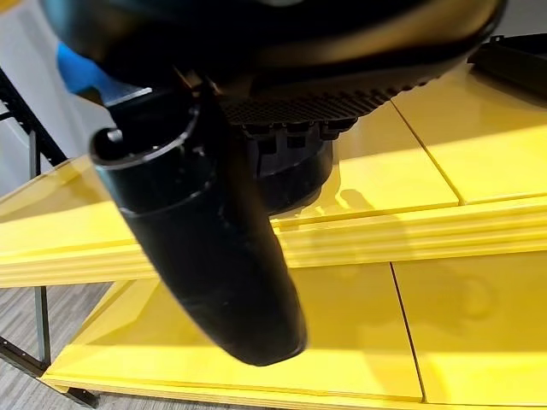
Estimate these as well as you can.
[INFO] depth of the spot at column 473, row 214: 162mm
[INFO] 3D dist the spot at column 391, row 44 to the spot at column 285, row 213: 162mm
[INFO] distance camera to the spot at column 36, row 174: 693mm
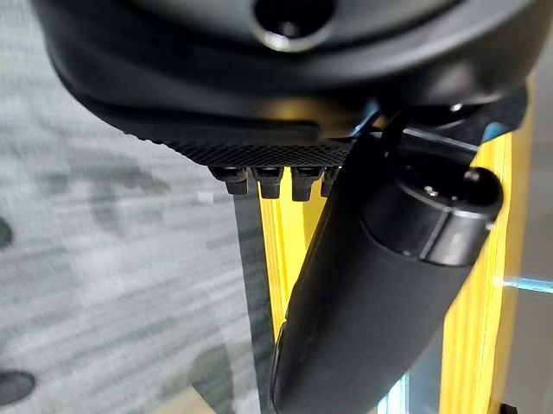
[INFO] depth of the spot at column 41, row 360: 483mm
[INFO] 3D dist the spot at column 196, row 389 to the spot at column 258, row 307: 264mm
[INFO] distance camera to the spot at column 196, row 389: 700mm
